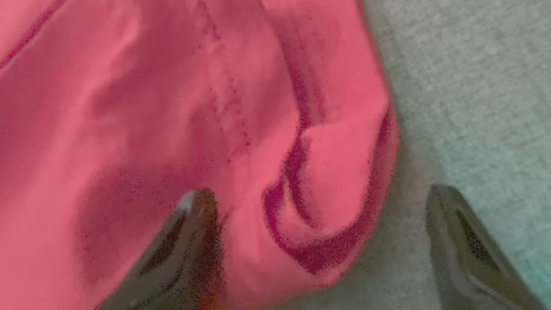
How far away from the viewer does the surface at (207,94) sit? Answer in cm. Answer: 11.6
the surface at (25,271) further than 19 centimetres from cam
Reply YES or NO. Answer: NO
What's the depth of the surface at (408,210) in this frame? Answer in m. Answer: 0.100
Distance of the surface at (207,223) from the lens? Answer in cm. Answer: 10.1
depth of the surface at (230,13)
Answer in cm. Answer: 11.7
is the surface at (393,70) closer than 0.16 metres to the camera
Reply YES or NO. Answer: YES
